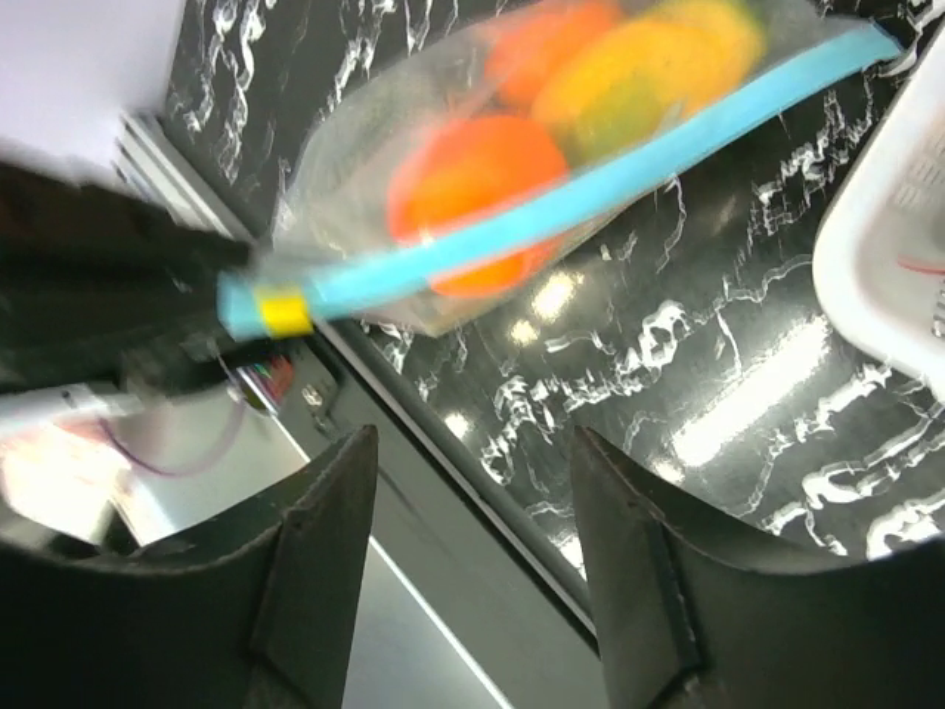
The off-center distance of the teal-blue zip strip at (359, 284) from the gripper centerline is 3.6 centimetres to the left.
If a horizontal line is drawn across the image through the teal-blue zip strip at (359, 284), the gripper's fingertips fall below it.
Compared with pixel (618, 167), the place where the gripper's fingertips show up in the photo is lower.
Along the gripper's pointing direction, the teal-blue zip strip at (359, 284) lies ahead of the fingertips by 5.8 centimetres.
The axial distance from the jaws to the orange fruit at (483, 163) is 9.7 centimetres.
